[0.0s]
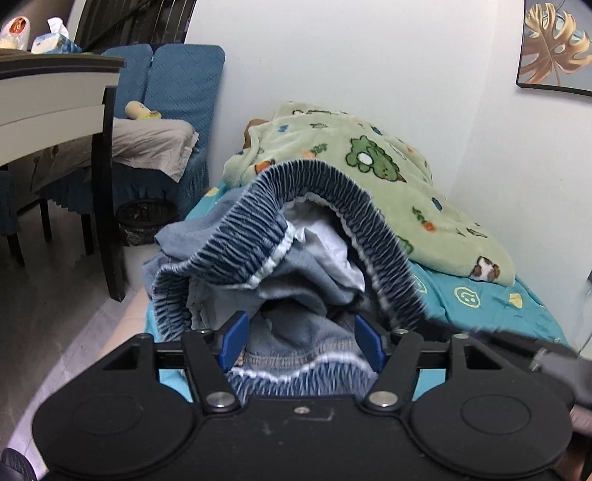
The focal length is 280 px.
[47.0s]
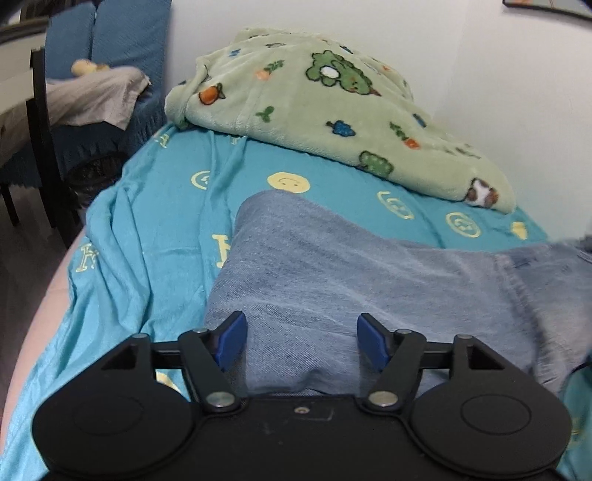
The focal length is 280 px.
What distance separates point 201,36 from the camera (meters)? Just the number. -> 0.784
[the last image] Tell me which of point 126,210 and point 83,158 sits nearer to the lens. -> point 126,210
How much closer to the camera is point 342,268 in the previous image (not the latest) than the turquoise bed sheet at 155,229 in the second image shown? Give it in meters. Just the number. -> 0.046
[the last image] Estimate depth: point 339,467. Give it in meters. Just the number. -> 0.040
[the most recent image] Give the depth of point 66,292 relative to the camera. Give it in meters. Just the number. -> 0.210
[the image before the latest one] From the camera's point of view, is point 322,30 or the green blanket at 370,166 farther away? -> point 322,30
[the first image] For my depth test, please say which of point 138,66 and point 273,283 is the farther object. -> point 138,66
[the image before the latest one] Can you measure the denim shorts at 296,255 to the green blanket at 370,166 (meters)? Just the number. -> 0.589
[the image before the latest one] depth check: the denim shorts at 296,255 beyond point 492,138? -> nope
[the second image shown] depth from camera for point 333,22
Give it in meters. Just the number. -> 0.810
